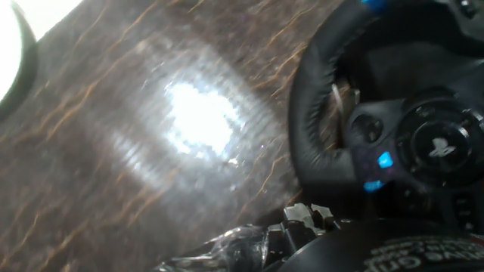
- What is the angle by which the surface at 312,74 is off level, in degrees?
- about 40 deg
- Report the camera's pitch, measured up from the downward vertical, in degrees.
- about 2 deg
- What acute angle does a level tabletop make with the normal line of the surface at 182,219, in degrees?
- about 90 deg
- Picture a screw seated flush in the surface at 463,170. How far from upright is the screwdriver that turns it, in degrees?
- about 43 deg
